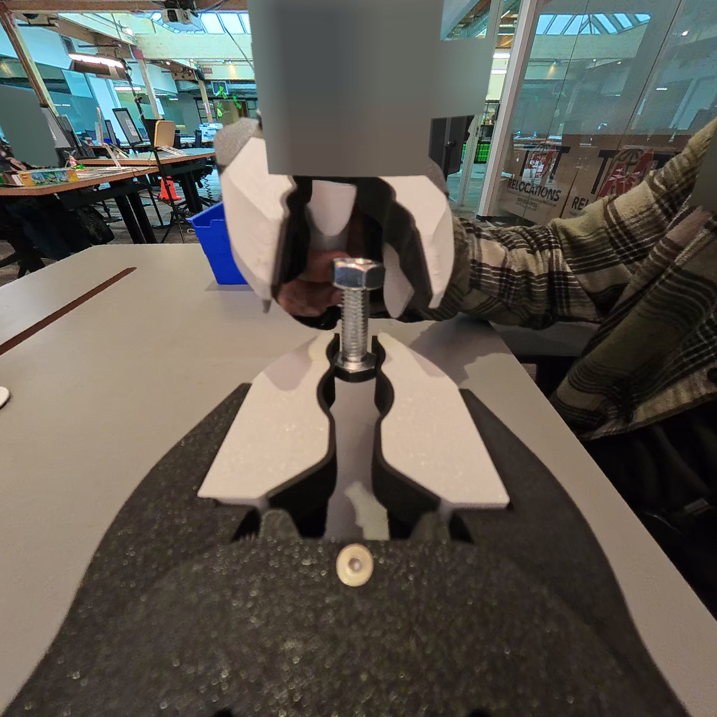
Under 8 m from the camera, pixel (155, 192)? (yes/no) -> yes
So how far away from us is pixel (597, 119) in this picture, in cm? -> 262.5 cm
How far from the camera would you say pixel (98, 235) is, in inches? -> 106.7 in
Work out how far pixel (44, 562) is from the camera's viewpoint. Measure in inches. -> 6.9 in
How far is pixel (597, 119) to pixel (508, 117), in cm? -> 94.9 cm
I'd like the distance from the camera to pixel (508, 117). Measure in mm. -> 3264 mm
